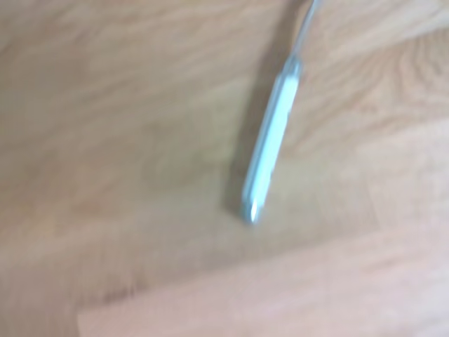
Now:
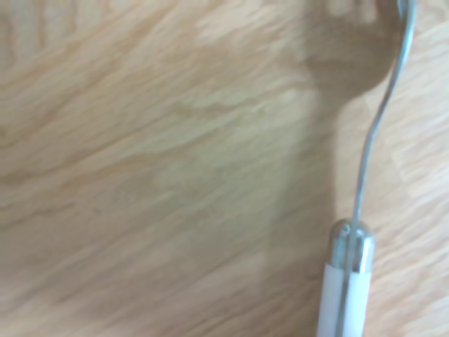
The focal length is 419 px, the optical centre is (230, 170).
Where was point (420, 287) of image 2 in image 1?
[327, 107]
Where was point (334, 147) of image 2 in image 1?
[293, 23]
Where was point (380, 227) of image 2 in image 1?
[311, 70]
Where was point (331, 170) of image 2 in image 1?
[289, 36]
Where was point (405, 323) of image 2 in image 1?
[315, 126]
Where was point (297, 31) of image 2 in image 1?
out of view
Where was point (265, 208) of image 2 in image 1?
[250, 52]
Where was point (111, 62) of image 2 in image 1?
out of view
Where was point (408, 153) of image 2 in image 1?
[332, 32]
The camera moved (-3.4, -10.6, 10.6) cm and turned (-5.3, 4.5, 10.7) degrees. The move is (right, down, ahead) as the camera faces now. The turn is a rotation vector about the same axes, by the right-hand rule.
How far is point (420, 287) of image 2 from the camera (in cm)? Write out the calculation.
Match in image 1: (327, 107)
Lens distortion: small
Without the rotation = (327, 107) rotated by (5.3, -4.5, -10.7) degrees = (278, 54)
Shift in y = 54 - 287 = -233 px
Pixels from centre = 54 - 170 = -116 px
Depth = (focal length * move down - pixels from centre * move ahead) / shift = (419 * (-10.6) - (-116) * 10.6) / (-233) = (-4441.4 - (-1229.6)) / (-233) = -3211.8 / (-233) = 13.8 cm
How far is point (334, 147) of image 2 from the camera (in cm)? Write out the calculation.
Match in image 1: (293, 23)
Lens distortion: small
Without the rotation = (293, 23) rotated by (5.3, -4.5, -10.7) degrees = (229, -27)
Shift in y = -27 - 147 = -174 px
Pixels from centre = -27 - 170 = -197 px
Depth = (focal length * move down - pixels from centre * move ahead) / shift = (419 * (-10.6) - (-197) * 10.6) / (-174) = (-4441.4 - (-2088.2)) / (-174) = -2353.2 / (-174) = 13.5 cm
